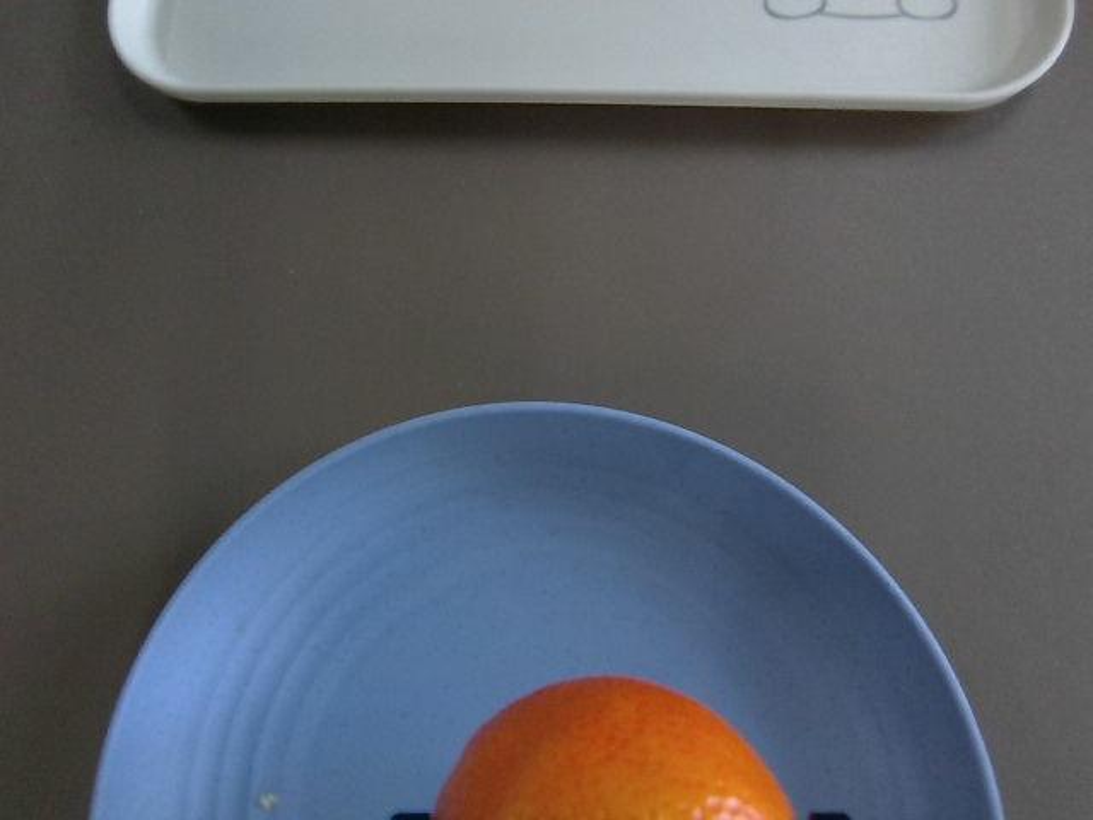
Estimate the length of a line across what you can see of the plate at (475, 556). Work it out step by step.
Physical size ~ 19.5 cm
Edge pixels: (164, 611), (914, 611)
Apparent size = 914 - 164 = 750 px
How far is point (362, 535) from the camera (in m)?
0.23
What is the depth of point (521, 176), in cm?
25.5
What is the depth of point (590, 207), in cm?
25.1
